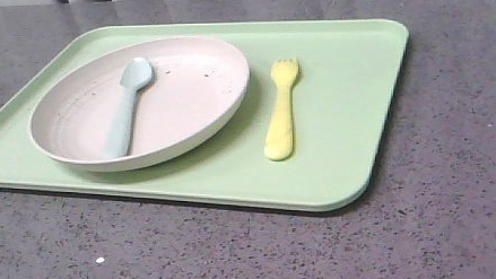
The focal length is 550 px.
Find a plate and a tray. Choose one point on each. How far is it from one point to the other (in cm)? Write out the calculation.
Plate: pixel (194, 94), depth ≈ 51.3 cm
Tray: pixel (349, 58), depth ≈ 52.1 cm
Offset across the image ≈ 14.8 cm
Depth offset = 52.1 − 51.3 = 0.8 cm
Distance = √(offset across the image² + depth offset²) = √(14.8² + 0.8²) = 14.8 cm
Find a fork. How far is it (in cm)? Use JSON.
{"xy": [285, 71], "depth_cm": 51.1}
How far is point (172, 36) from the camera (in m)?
0.565
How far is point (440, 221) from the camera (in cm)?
36.0
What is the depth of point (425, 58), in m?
0.504
